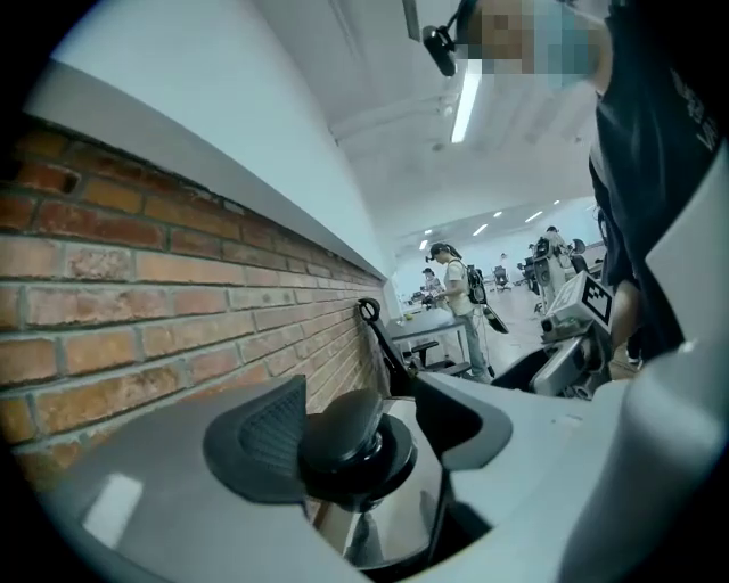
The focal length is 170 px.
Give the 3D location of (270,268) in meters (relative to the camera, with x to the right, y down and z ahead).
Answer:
(-0.269, -0.073, 0.460)

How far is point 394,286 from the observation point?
293.6 cm

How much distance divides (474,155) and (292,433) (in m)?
3.858

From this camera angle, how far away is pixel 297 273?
59.2 centimetres

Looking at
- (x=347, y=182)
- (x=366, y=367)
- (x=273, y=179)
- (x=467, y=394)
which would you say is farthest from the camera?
(x=347, y=182)

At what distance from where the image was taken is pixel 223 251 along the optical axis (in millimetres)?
315

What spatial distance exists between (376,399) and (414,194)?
10.514ft

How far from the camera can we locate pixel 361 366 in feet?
3.144

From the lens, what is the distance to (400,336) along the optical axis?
1.497 metres

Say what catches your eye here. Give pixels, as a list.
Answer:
- black lid knob (352, 436)

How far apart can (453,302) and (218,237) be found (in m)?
1.903

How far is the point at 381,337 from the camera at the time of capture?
3.034 ft

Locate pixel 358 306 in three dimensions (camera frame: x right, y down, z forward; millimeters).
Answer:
(-36, 97, 1223)

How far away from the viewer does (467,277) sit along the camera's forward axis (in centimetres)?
164.5

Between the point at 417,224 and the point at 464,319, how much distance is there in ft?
6.121

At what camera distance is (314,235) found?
0.626 m

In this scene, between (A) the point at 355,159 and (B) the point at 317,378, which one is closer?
(B) the point at 317,378

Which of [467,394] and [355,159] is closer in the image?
[467,394]
